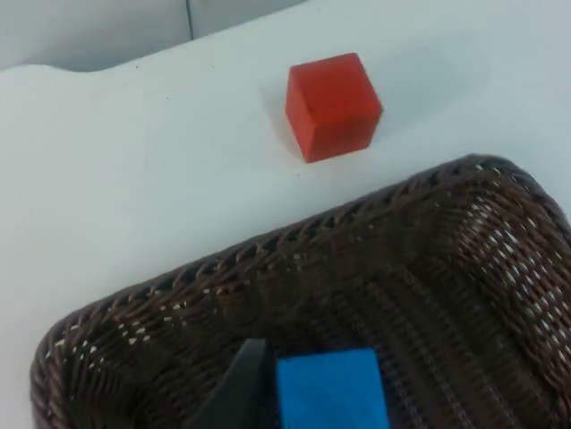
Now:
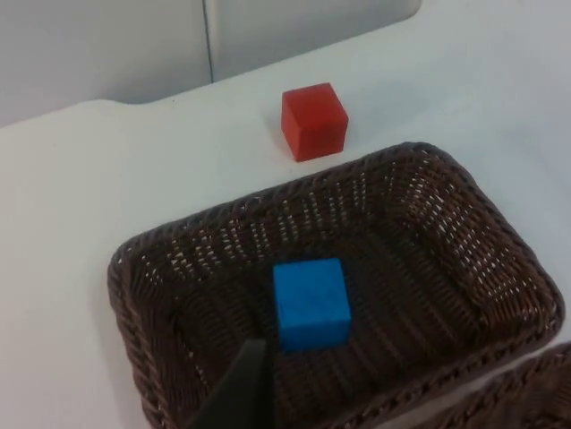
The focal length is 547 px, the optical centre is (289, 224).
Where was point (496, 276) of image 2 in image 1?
out of view
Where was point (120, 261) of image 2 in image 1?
[48, 355]
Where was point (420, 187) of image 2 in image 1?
[482, 217]
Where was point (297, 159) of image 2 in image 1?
[308, 160]
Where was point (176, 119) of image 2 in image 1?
[142, 96]
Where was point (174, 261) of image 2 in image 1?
[132, 340]
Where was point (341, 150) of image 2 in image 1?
[368, 145]
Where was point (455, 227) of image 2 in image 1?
[532, 279]
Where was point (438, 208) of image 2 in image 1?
[508, 248]
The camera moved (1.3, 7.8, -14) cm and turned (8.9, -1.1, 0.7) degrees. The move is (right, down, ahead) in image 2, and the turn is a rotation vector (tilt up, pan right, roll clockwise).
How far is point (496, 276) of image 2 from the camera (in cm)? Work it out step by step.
Match in image 1: out of view, so can't triangulate
Estimated depth ≈ 42.9 cm
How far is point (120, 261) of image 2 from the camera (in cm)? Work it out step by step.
Match in image 1: (48, 355)
Lens distortion: small
Corrected for the turn = (48, 355) rotated by (-8.9, 1.1, -0.7) degrees = (51, 451)
Parallax in y = 451 - 261 = 190 px
Pixels from centre = 451 - 224 = 227 px
Depth = (focal length · move down - pixels from centre · move ahead) / parallax = (547 · 7.8 - 227 · (-14)) / 190 = (4266.6 - (-3178)) / 190 = 7444.6 / 190 = 39.2 cm
